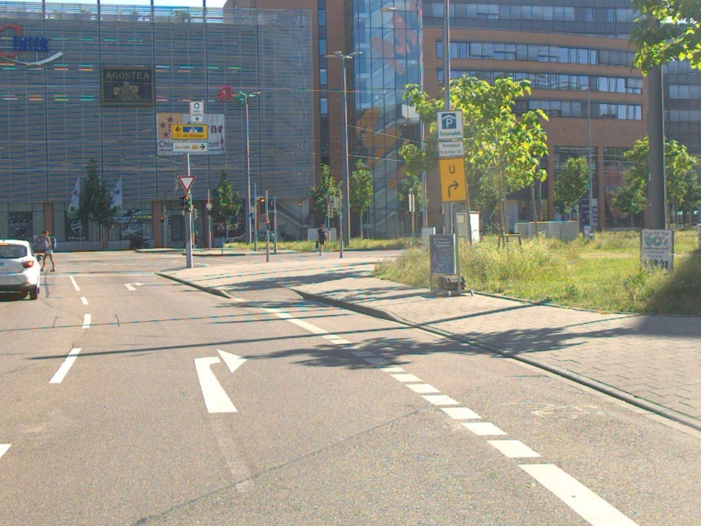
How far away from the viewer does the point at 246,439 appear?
715 centimetres

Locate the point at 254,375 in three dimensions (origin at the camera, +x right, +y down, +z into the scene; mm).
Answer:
(-1058, 1169, 10422)

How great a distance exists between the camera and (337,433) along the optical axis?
23.9 feet

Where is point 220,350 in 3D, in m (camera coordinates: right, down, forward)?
(-1.72, 1.11, 12.52)

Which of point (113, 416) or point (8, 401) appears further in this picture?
point (8, 401)

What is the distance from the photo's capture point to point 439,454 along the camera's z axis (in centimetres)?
670

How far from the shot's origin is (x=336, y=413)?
811 cm

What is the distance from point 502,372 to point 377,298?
1042 centimetres

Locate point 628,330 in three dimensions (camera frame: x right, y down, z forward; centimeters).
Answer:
(383, 89, 1333)

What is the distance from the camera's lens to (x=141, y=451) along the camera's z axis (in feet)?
21.8

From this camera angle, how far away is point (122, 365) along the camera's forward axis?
11.2 m

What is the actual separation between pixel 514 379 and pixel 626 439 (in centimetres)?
293

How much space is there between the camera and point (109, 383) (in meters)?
9.67

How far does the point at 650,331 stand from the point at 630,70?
20.5ft

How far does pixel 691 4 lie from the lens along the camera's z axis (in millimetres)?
16438

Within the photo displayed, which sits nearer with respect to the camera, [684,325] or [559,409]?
[559,409]

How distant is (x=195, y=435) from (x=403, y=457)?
5.65 ft

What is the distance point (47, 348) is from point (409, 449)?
24.9 feet

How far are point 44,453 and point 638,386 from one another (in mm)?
5667

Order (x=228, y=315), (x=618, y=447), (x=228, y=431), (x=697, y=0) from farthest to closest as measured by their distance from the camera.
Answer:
(x=228, y=315), (x=697, y=0), (x=228, y=431), (x=618, y=447)

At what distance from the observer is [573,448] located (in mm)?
6915

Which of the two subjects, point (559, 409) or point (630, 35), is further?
point (630, 35)

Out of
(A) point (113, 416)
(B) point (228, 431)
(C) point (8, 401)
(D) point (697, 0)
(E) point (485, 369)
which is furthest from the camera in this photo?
(D) point (697, 0)
